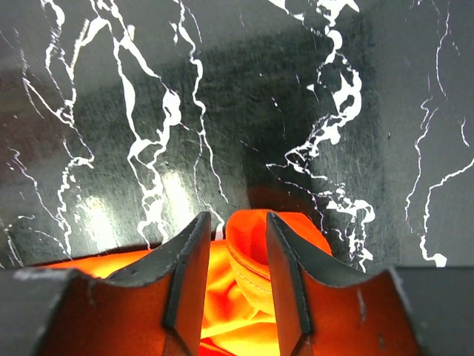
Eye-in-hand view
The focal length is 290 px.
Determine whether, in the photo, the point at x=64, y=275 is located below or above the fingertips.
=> In the photo, the point at x=64, y=275 is below the fingertips.
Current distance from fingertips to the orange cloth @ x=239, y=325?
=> 8.8 cm, roughly.
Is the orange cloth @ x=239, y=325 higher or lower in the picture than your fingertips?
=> The orange cloth @ x=239, y=325 is lower in the picture.
